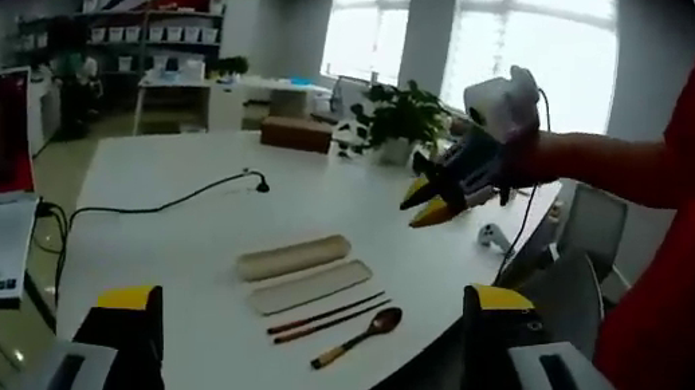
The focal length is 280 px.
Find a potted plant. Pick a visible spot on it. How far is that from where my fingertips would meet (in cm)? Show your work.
Where the fingertips would meet: pixel (319, 269), depth ≈ 12.4 cm
Potted plant: pixel (407, 117), depth ≈ 114.5 cm
Ahead = object depth - fingertip depth = 114.5 - 12.4 = 102.1 cm
Right of the fingertips ≈ 34.6 cm
Down from the fingertips ≈ -23.0 cm
Straight-line distance = √(ahead² + right² + down²) = √(102.1² + 34.6² + (-23.0)²) = 110.2 cm
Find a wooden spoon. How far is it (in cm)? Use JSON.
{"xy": [385, 320], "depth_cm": 40.8}
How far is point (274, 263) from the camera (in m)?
0.504
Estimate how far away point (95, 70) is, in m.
3.351
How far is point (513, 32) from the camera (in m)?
2.053
